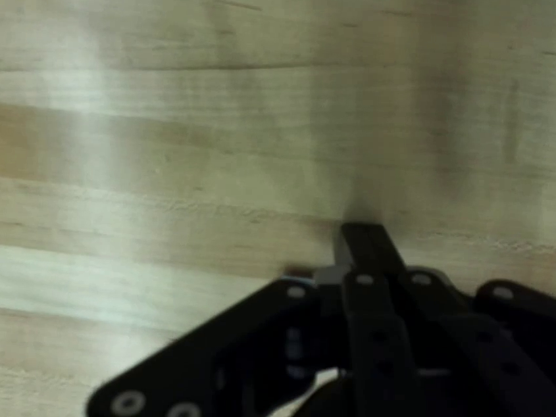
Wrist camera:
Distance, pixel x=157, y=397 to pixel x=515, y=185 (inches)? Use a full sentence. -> Pixel x=157, y=397 and pixel x=515, y=185 are 5.2 in apart.
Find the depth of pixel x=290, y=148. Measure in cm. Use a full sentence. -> The distance between the lens and pixel x=290, y=148 is 16.3 cm.
